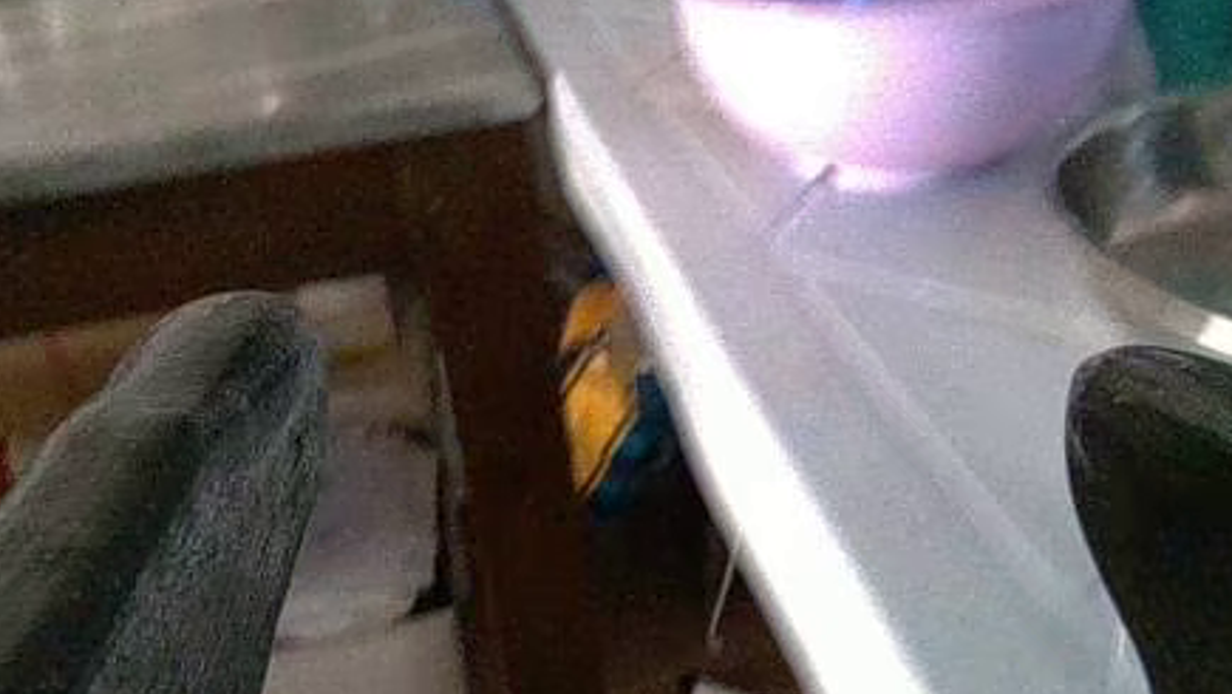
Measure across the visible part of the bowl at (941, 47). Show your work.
Actual size ≈ 12.9 cm
Edge pixels: (688, 58), (1130, 39)
Apparent size = √((1130 − 688)² + (58 − 39)²) = 442 px
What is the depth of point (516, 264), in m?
0.566
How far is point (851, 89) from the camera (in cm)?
32.5
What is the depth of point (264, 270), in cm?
54.3
